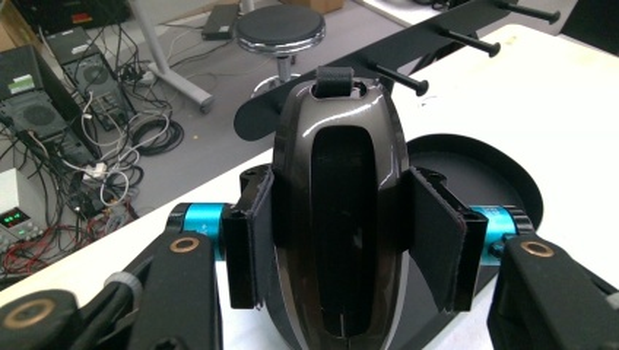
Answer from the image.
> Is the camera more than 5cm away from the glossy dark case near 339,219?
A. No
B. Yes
B.
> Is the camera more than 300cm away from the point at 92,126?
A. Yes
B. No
B.
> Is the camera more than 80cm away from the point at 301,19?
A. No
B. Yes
B.
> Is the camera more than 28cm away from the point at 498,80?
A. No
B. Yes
B.
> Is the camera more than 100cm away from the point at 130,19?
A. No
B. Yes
B.
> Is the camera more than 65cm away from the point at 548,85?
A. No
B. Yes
A.
